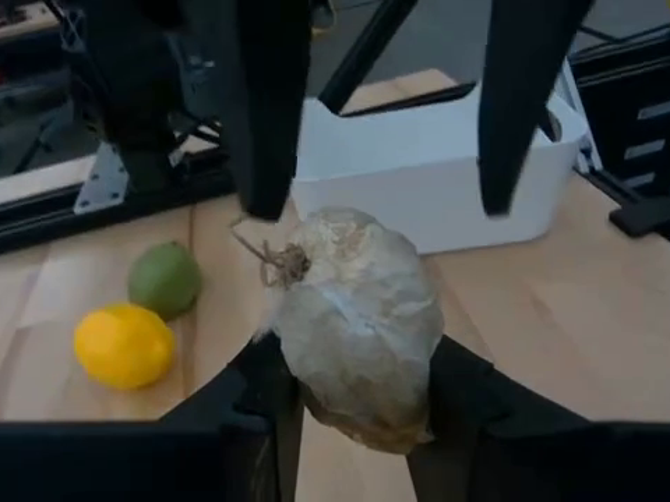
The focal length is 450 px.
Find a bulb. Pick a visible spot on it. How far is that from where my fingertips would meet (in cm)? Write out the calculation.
Where the fingertips would meet: at (353, 334), depth: about 11.0 cm
Bulb: at (359, 321), depth: about 7.9 cm
Ahead = object depth - fingertip depth = 7.9 - 11.0 = -3.1 cm
Right of the fingertips: about -0.2 cm
Down from the fingertips: about -0.7 cm
Distance = sqrt(ahead^2 + right^2 + down^2) = sqrt((-3.1)^2 + (-0.2)^2 + (-0.7)^2) = 3.2 cm
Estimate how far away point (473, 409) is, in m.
0.063
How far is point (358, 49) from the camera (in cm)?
39.6
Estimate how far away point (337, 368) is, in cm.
7.8
